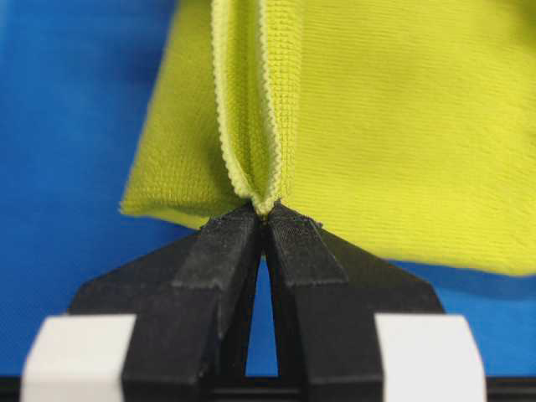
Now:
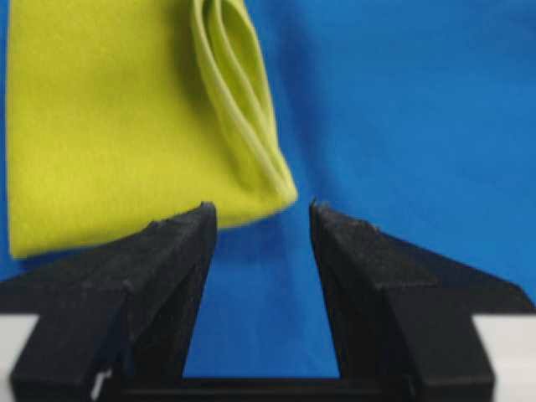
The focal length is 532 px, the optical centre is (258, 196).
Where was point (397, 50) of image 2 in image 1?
out of view
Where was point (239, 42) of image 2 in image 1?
out of view
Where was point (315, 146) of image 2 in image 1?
out of view
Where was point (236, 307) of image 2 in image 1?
out of view
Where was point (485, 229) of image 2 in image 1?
out of view
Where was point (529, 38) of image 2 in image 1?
out of view
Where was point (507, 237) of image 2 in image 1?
out of view
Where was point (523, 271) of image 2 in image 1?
out of view
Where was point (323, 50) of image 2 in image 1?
out of view
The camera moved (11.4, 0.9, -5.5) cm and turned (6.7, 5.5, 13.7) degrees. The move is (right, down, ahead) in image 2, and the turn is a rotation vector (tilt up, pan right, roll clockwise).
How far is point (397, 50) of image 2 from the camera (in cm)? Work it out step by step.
Match in image 1: out of view, so can't triangulate
Depth by eye ≈ 25.4 cm
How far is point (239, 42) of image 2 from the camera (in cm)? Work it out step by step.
Match in image 1: out of view, so can't triangulate
Depth by eye ≈ 22.3 cm
